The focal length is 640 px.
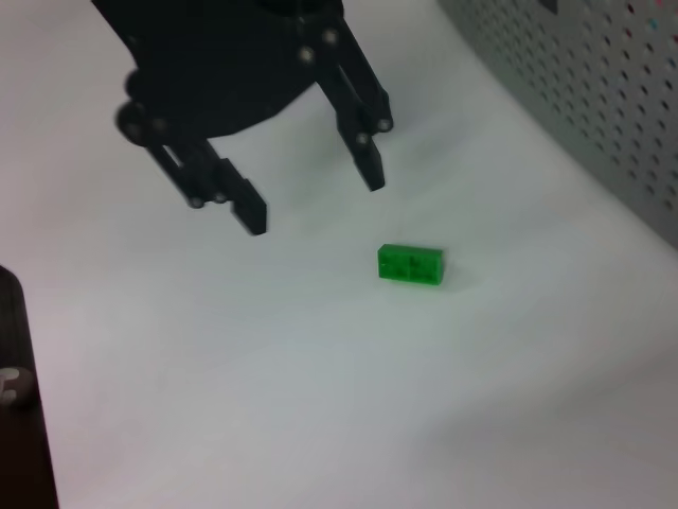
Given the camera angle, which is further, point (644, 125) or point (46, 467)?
point (46, 467)

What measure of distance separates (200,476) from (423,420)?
0.110m

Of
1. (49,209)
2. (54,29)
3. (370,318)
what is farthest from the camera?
(54,29)

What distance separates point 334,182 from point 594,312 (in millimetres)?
161

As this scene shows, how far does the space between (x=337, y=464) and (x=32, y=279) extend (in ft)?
0.799

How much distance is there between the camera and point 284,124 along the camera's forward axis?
0.413m

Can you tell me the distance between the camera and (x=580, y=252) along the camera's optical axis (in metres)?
0.308

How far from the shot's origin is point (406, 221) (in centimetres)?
34.7

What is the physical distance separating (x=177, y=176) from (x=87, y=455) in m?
0.163

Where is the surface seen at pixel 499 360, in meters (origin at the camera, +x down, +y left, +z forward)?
(0.046, -0.070, 0.293)

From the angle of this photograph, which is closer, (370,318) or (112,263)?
(370,318)

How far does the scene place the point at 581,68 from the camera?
0.268 meters

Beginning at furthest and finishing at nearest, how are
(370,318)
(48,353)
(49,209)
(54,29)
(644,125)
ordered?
(54,29)
(49,209)
(48,353)
(370,318)
(644,125)

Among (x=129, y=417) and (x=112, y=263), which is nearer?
(x=129, y=417)

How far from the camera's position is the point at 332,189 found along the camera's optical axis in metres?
0.374

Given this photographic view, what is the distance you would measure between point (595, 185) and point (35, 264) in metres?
0.341

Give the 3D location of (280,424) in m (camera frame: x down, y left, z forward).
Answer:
(0.080, 0.032, 0.310)

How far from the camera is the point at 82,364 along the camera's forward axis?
1.198ft

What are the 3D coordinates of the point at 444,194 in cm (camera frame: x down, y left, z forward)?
(-3.4, -5.3, 34.8)

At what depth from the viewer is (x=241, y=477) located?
0.303 m

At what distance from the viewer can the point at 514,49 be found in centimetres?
31.9

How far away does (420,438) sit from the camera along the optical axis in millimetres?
287

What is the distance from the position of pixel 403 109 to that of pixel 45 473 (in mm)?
283
